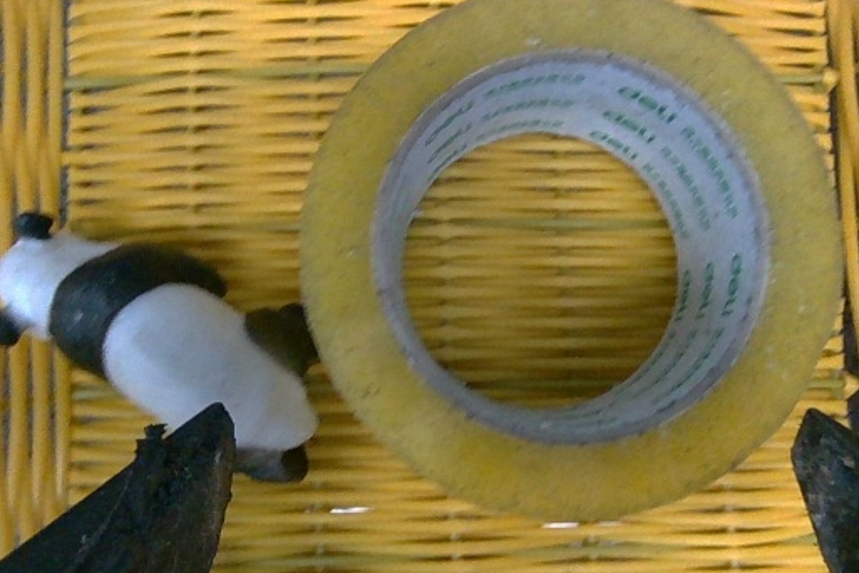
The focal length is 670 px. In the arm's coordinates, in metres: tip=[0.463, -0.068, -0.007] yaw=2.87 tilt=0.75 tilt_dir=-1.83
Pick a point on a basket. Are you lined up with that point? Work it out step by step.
Basket: pixel (148, 98)
Spot straight below the gripper: (497, 439)
Offset right in the picture ≈ -0.095 m
Offset up in the picture ≈ 0.093 m
Picture right, in the arm's axes = (cos(yaw), sin(yaw)) = (cos(2.87), sin(2.87)) = (-0.963, 0.268)
Picture up, in the arm's axes = (-sin(yaw), cos(yaw)) = (-0.268, -0.963)
Move = offset right * picture right + offset up * picture up = -0.095 * (-0.963, 0.268) + 0.093 * (-0.268, -0.963) = (0.067, -0.115) m
Target = tip + move = (0.463, -0.068) + (0.067, -0.115) = (0.530, -0.183) m
Distance to move = sqrt(0.067^2 + (-0.115)^2) = 0.133 m
Lined up (within 0.02 m)? 0.133 >= 0.02, so no
